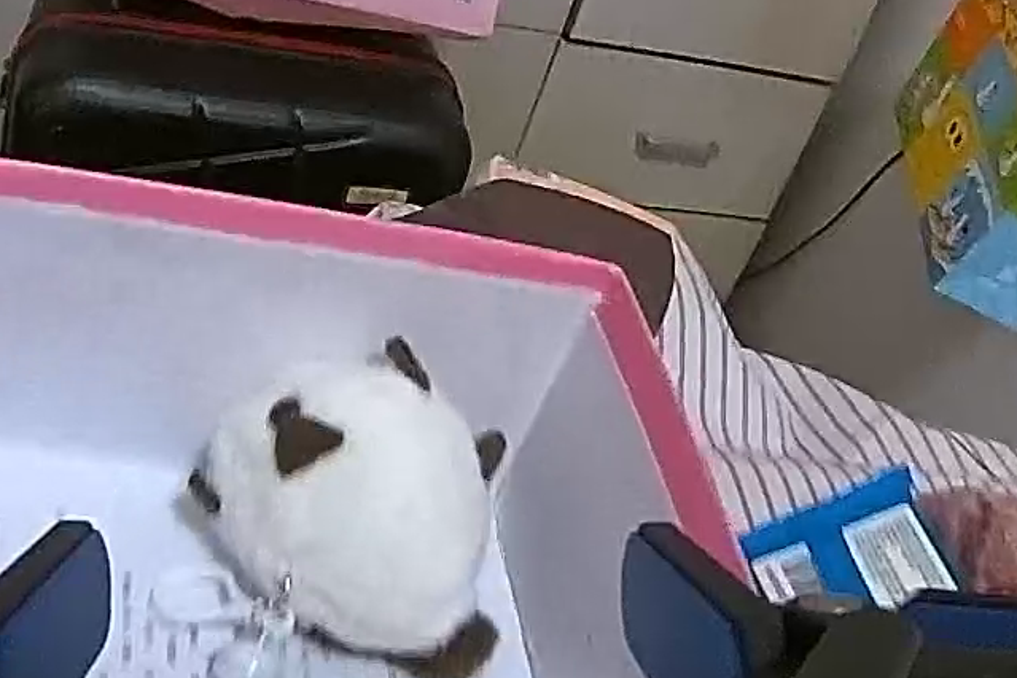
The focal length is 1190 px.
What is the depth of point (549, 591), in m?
0.341
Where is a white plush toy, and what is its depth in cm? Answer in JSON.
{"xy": [344, 489], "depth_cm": 31.0}
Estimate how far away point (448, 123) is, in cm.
91.4
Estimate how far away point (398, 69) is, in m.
0.923
